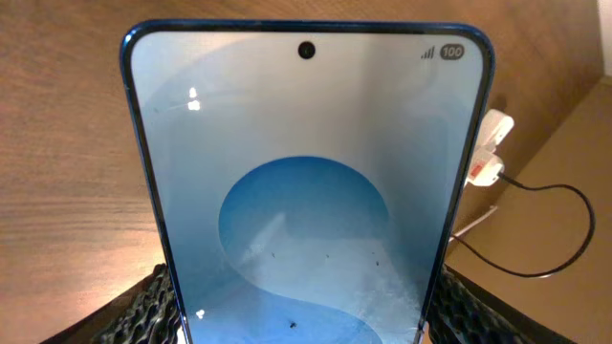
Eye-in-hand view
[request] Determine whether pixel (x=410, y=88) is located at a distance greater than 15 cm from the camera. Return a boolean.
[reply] False
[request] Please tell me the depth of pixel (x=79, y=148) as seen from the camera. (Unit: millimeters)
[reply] About 181 mm.
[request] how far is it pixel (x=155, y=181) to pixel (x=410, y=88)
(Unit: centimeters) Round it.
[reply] 6 cm or so.
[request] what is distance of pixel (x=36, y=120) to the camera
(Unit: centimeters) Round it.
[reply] Looks like 16 cm.
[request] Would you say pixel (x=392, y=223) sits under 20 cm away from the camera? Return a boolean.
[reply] True
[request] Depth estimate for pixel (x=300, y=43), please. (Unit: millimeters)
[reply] 60 mm.
